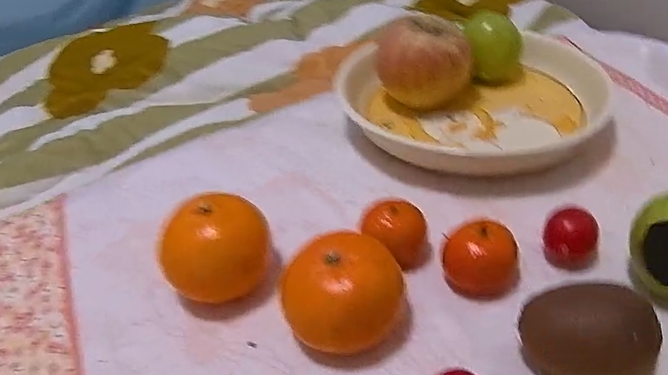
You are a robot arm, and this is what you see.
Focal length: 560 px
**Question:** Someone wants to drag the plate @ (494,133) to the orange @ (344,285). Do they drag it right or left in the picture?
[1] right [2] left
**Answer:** 2

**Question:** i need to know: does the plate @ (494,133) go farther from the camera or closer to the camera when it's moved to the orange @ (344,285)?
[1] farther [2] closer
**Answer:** 2

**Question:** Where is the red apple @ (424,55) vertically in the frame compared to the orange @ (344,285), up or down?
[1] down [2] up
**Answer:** 2

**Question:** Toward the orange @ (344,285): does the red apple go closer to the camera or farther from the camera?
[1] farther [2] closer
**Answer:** 2

